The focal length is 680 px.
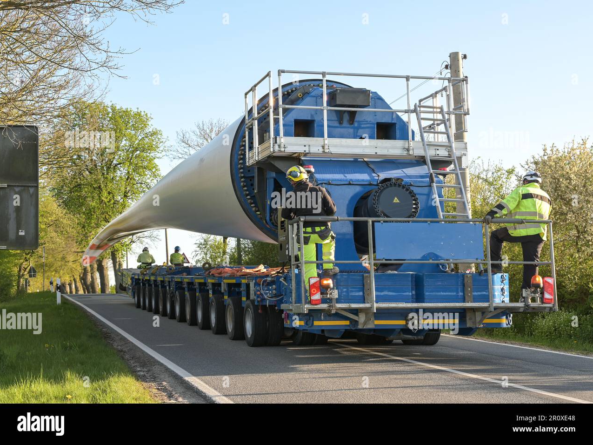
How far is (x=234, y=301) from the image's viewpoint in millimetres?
12664

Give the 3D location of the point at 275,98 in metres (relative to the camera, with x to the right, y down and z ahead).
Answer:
(-0.39, -2.28, 12.41)

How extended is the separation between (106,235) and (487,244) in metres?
18.4

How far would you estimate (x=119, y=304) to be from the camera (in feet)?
87.2

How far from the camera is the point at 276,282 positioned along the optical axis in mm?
10367

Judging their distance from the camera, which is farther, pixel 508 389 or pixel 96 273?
pixel 96 273

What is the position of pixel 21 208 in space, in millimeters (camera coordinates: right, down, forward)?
(-2913, -150, 7155)

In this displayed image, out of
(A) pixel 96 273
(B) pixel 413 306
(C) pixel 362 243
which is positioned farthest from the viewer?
(A) pixel 96 273

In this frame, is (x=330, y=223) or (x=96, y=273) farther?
(x=96, y=273)

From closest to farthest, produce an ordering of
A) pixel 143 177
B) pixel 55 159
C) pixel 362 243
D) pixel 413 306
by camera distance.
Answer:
pixel 413 306 → pixel 362 243 → pixel 55 159 → pixel 143 177

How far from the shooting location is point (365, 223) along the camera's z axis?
10.5 meters

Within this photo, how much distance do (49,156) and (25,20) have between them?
7.90 metres

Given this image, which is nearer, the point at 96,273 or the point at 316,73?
the point at 316,73

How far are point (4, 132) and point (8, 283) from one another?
25.8 meters

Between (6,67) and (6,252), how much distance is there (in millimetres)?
23619

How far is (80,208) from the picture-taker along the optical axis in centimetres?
4293

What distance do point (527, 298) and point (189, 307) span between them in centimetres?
916

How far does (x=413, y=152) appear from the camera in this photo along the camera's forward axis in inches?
437

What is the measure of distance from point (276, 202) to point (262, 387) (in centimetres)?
426

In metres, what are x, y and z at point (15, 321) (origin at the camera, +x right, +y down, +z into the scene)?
(-7.53, 2.66, 18.12)

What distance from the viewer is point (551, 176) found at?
55.1ft

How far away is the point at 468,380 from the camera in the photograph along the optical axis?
8.02m

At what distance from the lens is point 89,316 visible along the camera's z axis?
64.7 feet
